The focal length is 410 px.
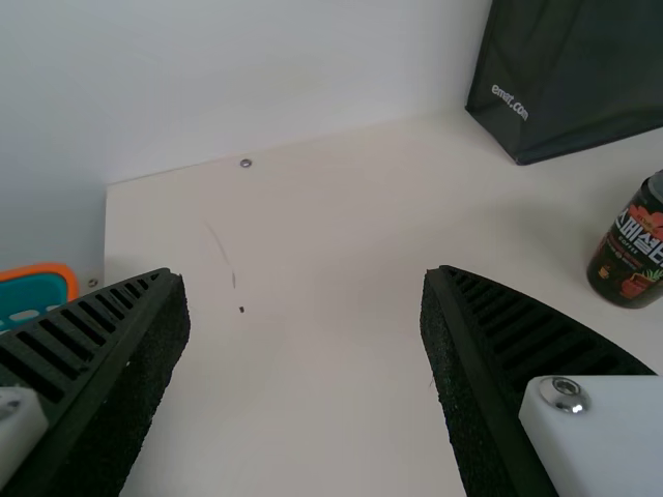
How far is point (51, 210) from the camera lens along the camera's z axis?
49.7cm

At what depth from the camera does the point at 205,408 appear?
32.6 centimetres

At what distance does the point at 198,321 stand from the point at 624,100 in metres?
0.527

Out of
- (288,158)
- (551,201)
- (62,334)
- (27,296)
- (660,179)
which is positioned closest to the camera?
(62,334)

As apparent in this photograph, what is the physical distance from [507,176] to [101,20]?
0.453 m

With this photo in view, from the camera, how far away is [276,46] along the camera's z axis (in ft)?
1.415

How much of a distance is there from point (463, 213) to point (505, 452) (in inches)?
15.93

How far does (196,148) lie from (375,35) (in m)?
0.250

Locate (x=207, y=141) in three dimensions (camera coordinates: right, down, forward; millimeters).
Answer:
(-151, -124, 493)

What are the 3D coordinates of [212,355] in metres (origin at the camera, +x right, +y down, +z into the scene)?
(-0.104, 0.099, 0.354)

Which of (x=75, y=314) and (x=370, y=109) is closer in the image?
(x=75, y=314)

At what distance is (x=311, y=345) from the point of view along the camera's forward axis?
1.170 ft

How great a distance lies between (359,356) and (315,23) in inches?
13.48

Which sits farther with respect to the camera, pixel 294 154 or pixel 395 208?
pixel 294 154

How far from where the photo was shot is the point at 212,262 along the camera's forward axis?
1.364 ft

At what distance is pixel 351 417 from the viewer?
317 millimetres

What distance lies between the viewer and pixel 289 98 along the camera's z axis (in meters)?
0.482

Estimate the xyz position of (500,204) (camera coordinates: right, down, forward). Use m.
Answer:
(0.190, -0.043, 0.452)

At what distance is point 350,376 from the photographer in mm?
338

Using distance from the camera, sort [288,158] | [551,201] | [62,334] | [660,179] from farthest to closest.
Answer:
1. [288,158]
2. [551,201]
3. [660,179]
4. [62,334]

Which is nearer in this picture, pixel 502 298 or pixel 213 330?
pixel 502 298

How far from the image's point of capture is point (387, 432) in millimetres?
310

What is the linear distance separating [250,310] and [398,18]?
35.5cm
